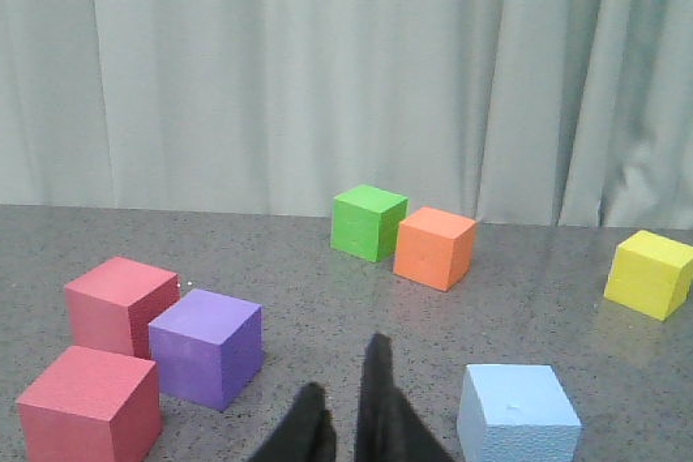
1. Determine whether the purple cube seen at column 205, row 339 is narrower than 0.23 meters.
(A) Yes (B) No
(A)
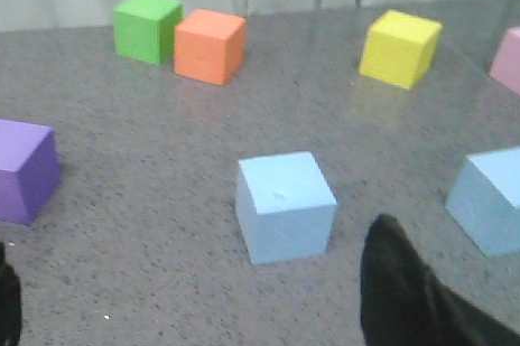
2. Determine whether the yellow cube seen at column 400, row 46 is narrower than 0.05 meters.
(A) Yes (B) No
(B)
